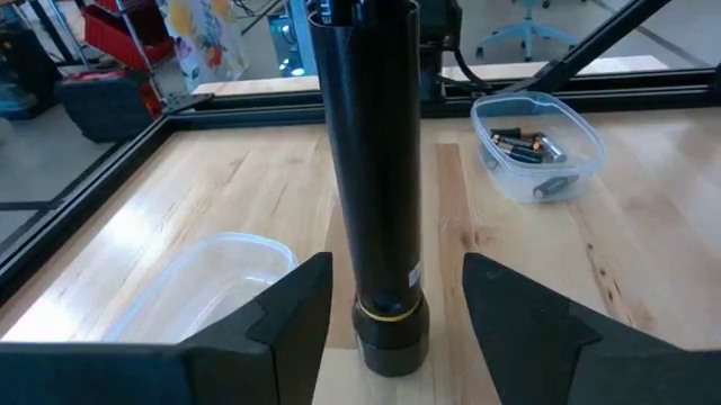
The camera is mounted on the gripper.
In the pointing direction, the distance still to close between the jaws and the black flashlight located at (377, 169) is 1.9in.
